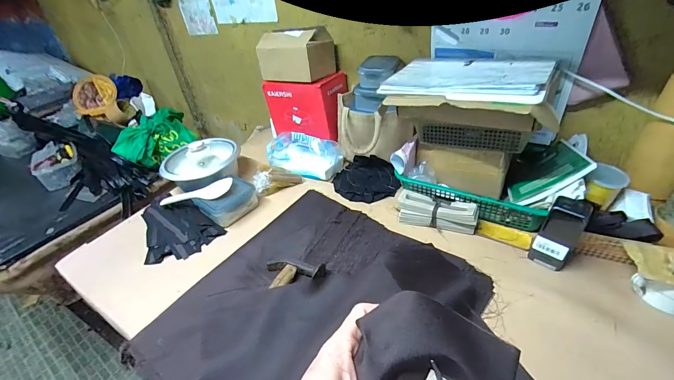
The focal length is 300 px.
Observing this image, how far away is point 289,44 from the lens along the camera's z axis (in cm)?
85.3

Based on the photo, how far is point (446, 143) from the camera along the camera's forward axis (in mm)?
677

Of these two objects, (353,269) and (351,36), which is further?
(351,36)

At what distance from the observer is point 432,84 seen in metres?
0.608

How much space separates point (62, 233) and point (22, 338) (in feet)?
3.830

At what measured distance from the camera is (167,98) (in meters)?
1.528

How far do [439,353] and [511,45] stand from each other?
0.683 meters

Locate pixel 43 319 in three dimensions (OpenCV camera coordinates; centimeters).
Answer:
(-156.6, 68.9, 160.7)

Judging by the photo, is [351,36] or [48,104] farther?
[48,104]

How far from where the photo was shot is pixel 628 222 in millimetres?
528

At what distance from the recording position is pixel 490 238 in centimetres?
63.0

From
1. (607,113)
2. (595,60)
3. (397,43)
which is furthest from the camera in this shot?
(397,43)

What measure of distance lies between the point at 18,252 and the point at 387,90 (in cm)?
108.4

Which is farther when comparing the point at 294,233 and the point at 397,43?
the point at 397,43

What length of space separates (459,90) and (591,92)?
1.003 ft

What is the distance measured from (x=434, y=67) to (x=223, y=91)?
973 mm

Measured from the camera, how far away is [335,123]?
0.919 m

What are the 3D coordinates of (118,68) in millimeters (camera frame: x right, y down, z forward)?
(-1245, -691, 1712)

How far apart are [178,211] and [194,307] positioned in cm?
35.7

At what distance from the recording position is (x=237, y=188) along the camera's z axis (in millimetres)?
772

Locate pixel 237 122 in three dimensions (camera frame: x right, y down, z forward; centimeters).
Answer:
(-45.7, -31.0, 138.6)

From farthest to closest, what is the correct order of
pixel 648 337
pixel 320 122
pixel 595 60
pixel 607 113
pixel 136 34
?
pixel 136 34 → pixel 320 122 → pixel 607 113 → pixel 595 60 → pixel 648 337

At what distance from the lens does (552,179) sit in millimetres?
580
